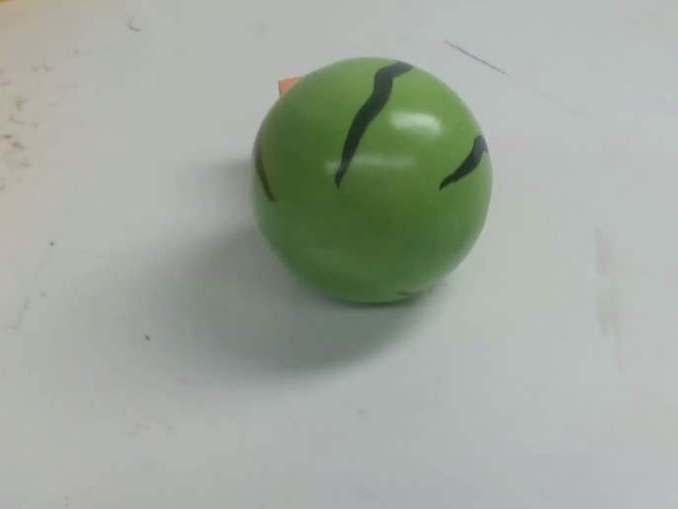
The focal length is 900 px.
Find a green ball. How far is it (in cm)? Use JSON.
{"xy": [372, 163], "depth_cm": 25.2}
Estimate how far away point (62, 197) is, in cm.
33.8
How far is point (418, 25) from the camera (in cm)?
44.1
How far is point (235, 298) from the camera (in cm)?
30.1
